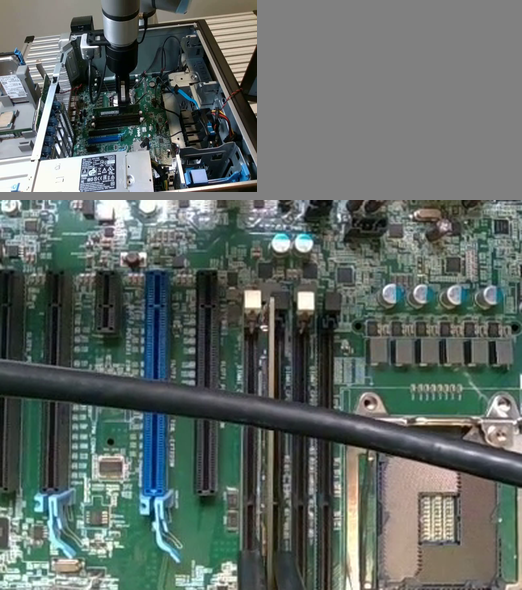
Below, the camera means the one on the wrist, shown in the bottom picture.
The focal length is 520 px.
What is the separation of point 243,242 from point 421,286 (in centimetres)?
7.6

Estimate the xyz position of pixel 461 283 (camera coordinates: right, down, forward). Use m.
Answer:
(0.085, -0.048, 0.222)

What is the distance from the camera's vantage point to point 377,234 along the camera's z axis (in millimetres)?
217

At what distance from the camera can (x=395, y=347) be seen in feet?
0.705

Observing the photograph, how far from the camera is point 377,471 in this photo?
21.8cm

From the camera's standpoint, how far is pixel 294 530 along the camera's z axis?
0.703 feet

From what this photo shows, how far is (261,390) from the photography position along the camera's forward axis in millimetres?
214

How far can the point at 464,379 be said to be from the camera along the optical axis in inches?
8.73

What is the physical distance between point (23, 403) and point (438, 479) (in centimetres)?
17.5

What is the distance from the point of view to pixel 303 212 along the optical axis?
0.218 m

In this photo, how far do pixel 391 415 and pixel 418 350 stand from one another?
0.094 feet

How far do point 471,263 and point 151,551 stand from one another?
181 mm

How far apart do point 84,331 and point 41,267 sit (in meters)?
0.033

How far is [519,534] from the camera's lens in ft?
0.728

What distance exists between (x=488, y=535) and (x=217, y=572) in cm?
11.3

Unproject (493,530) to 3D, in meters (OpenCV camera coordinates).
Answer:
(0.096, 0.056, 0.220)

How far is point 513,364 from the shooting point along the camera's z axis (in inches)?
8.78

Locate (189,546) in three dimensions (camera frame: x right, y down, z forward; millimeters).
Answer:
(-30, 62, 214)
